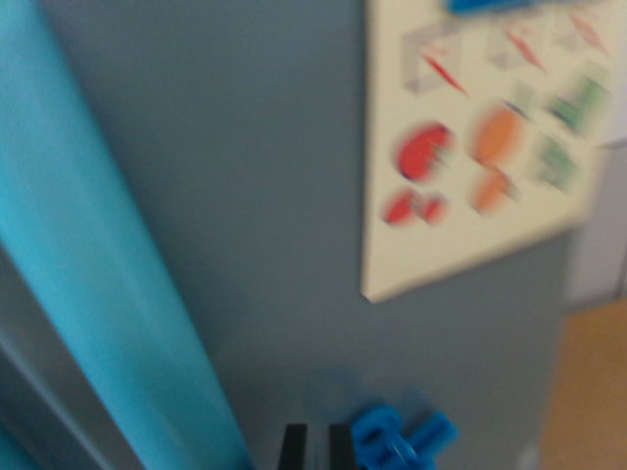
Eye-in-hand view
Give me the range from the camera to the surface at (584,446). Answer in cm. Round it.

I'd say 47 cm.

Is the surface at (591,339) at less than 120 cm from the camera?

Yes.

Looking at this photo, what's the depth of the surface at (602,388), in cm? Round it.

It's 50 cm away.

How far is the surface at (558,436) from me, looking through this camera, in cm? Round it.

Close to 48 cm.

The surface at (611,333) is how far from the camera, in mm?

It's 538 mm away.

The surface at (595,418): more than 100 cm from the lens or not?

No.

